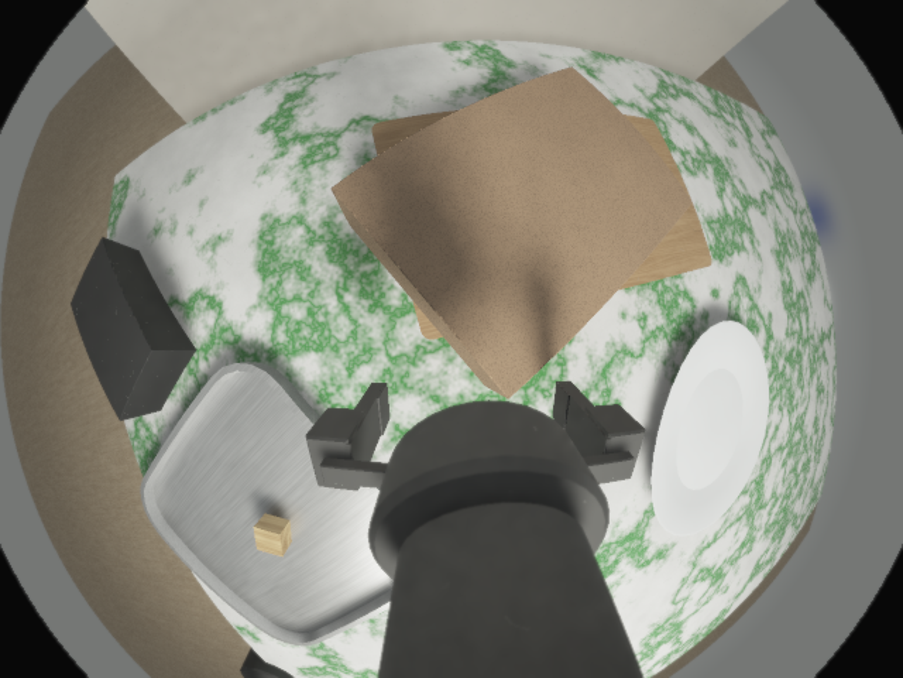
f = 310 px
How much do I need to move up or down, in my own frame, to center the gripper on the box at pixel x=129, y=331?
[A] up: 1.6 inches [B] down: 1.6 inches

[A]

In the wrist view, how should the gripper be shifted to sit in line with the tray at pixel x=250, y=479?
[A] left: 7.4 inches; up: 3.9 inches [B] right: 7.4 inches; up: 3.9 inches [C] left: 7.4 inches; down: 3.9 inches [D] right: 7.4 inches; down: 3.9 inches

[C]

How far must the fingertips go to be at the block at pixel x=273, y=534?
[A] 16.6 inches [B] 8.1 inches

[B]

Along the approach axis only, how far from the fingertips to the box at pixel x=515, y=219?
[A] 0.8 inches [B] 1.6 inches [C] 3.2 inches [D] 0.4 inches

[B]

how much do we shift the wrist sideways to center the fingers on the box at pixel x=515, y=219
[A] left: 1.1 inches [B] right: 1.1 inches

[B]

